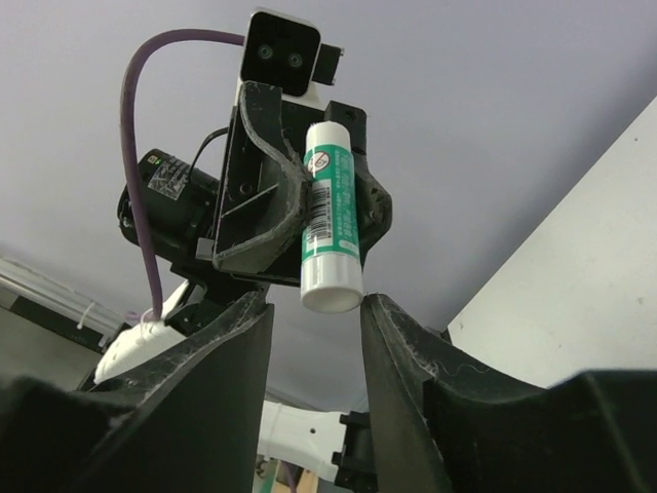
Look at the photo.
distance camera the spot at pixel (64, 88)
Answer: The depth is 25.0 in.
farther from camera: the spot at pixel (191, 347) or the spot at pixel (321, 470)?
Answer: That's the spot at pixel (321, 470).
Estimate how far from the lens the spot at pixel (648, 197) is.
Answer: About 19.5 in.
Report the depth value at the spot at pixel (640, 144).
Answer: It's 21.6 in away.
Find the distance between the spot at pixel (264, 91) and the camera.
Answer: The depth is 9.1 in.
Depth reading at the spot at pixel (110, 460)?
Answer: About 1.8 in from the camera.
I want to know how far the spot at pixel (321, 470) is from the spot at pixel (191, 347).
Answer: I get 18.4 in.
